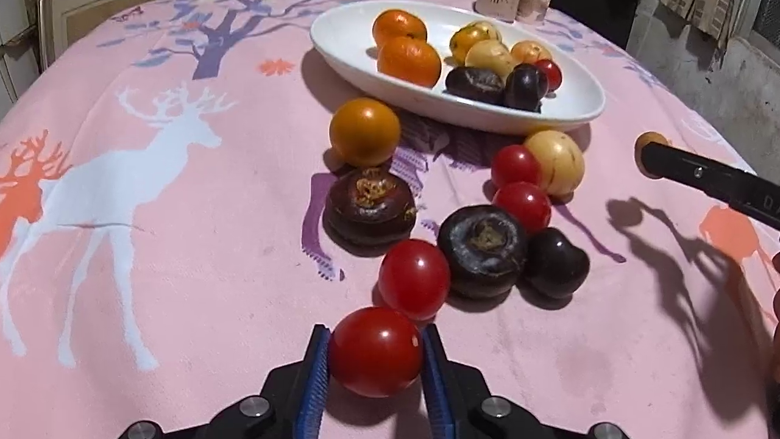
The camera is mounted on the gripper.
Q1. Suppose the red tomato at 376,352 and the pale yellow fruit at 555,162 switched positions. On which side of the pale yellow fruit at 555,162 would the red tomato at 376,352 then be, left or right?
A1. right

Q2. After applying np.flipud to the image, which would appear lower, the pale yellow fruit at 555,162 or the red tomato at 376,352?
A2. the pale yellow fruit

Q3. If this photo were rotated 90 degrees counterclockwise, would the pale yellow fruit at 555,162 end up above or below the orange fruit at 364,132?
A3. above

Q4. If y coordinates were measured upward from the bottom edge of the photo, which of the orange fruit at 364,132 or the red tomato at 376,352 would have the larger y?
A4. the orange fruit

Q5. Suppose a radar at the camera lens pinged once. Would the echo off the red tomato at 376,352 arrive after the echo off the pale yellow fruit at 555,162?
A5. no

